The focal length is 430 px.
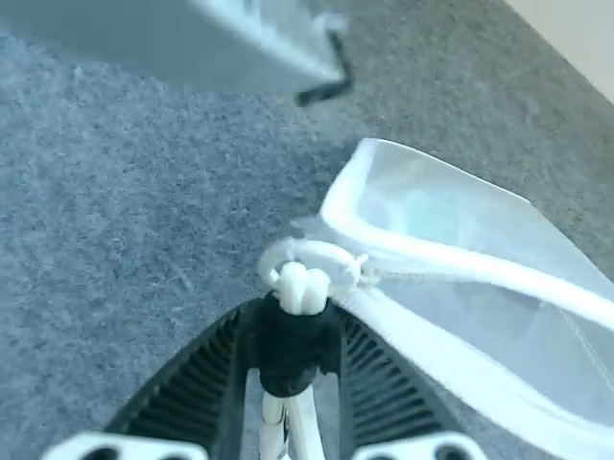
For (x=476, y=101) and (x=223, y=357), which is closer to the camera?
(x=223, y=357)

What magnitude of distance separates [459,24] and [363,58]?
0.388 feet

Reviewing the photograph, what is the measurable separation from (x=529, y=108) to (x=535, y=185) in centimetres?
7.9

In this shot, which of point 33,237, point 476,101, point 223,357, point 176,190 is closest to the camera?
point 223,357

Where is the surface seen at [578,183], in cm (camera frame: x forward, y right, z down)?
(34.9, 21.0, -3.8)

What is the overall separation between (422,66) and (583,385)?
259mm

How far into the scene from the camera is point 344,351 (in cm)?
10.0

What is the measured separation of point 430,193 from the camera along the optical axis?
286mm

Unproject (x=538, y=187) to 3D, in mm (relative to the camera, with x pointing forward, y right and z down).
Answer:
(335, 170, -33)

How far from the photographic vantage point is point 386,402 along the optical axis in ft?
0.281

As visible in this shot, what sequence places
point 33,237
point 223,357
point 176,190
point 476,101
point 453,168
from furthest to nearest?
point 476,101, point 453,168, point 176,190, point 33,237, point 223,357

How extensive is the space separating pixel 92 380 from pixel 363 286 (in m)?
0.159

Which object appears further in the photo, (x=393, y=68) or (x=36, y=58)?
(x=393, y=68)

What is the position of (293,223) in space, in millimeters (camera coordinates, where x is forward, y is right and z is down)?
(267, -15, -4)

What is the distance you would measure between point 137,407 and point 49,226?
18.7 centimetres

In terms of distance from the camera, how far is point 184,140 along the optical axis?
0.891ft

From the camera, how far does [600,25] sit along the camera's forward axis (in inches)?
15.05

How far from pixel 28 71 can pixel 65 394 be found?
19.2 centimetres

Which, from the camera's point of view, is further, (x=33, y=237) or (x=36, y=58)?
(x=36, y=58)

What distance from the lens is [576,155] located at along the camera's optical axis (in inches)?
14.27

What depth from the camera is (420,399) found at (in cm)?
8.6

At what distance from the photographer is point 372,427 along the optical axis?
0.081 metres

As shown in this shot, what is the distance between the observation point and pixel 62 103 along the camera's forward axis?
10.22 inches
